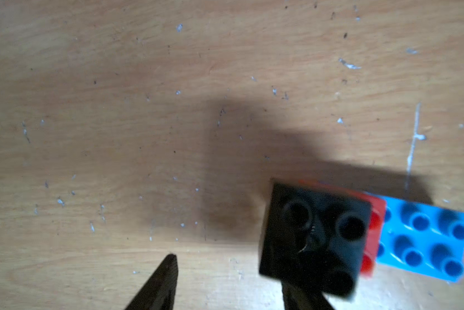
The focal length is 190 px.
Across and up/down, how far is the light-blue brick at pixel 427,236 from where the TCP is pointing?
Options: right 9.8 cm, up 1.5 cm | left 9.8 cm, up 1.5 cm
right 9.8 cm, up 1.5 cm
How far is the light-blue brick at pixel 427,236 from me, looking through this camera?
Options: 13.2 cm | 9.0 cm
9.0 cm
